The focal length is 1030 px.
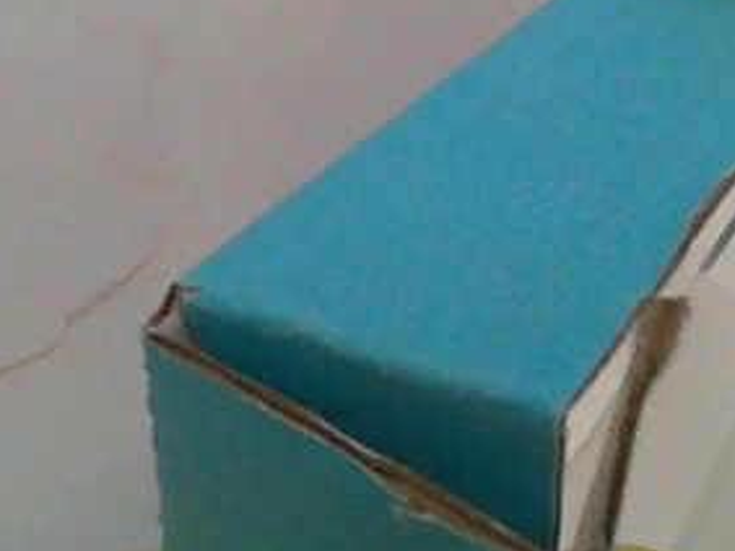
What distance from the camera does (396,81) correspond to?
0.285 metres

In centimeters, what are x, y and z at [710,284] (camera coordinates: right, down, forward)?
(9.1, 0.2, 27.2)

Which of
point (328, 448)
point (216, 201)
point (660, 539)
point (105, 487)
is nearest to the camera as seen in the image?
point (328, 448)

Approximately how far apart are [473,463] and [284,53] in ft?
0.779

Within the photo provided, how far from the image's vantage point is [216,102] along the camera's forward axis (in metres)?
0.258

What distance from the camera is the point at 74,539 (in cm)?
18.0

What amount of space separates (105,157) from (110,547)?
0.094m

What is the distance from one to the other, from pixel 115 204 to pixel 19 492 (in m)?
0.072

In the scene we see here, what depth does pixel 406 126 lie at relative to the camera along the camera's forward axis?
0.239 feet

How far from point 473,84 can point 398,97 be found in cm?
20.6

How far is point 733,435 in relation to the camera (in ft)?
0.788

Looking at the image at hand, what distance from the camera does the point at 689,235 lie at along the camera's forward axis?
62 mm

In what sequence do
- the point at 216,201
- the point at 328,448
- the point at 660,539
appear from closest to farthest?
the point at 328,448 < the point at 660,539 < the point at 216,201

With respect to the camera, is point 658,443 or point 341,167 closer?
point 341,167

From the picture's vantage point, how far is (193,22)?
0.275 meters

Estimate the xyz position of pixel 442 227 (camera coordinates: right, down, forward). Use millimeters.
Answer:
(5, -3, 62)

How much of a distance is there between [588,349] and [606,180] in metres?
0.017

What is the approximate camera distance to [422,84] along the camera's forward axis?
0.945 ft

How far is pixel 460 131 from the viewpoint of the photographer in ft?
0.237

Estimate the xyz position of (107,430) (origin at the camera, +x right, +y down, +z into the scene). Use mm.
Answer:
(-49, 29, 194)

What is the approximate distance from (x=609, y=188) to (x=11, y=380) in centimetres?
15.5

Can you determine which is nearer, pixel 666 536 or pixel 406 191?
pixel 406 191

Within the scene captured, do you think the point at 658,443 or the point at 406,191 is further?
the point at 658,443
